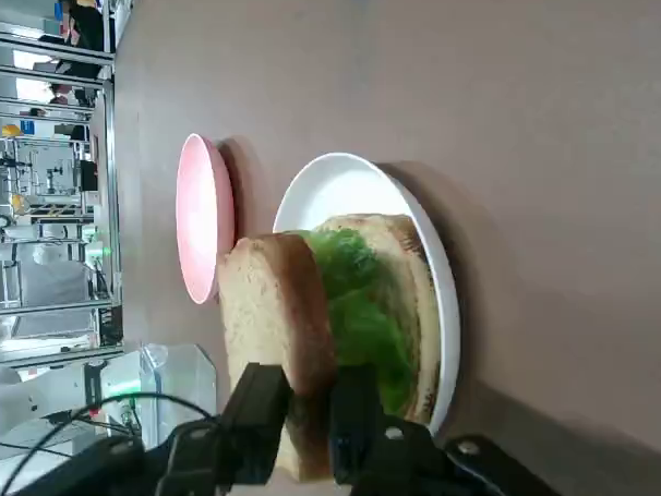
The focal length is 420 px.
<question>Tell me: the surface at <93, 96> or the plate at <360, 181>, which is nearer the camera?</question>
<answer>the plate at <360, 181></answer>
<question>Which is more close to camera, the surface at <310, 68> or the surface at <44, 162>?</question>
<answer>the surface at <310, 68></answer>
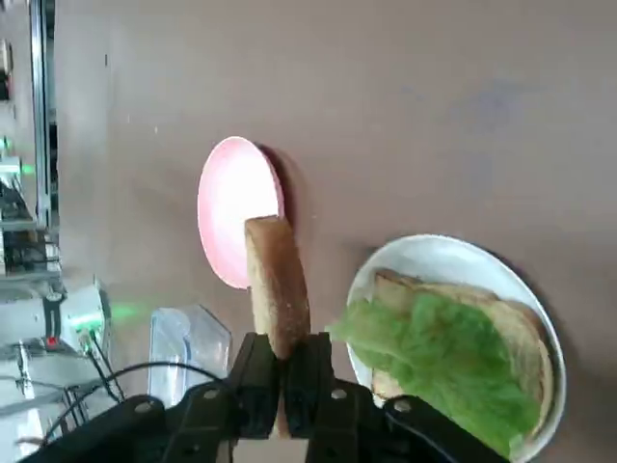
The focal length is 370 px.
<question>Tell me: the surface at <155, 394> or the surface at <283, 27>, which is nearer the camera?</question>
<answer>the surface at <283, 27></answer>
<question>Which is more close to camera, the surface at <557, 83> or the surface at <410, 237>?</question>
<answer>the surface at <557, 83></answer>
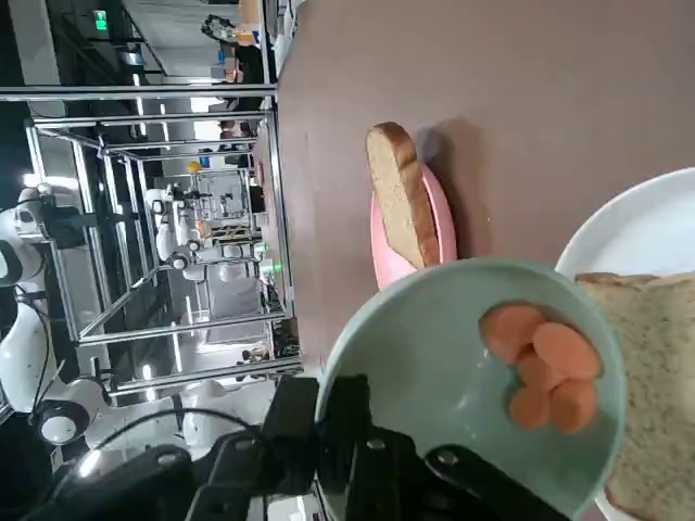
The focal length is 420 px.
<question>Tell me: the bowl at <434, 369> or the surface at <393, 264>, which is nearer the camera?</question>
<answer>the bowl at <434, 369></answer>
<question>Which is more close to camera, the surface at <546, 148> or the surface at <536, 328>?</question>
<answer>the surface at <536, 328></answer>
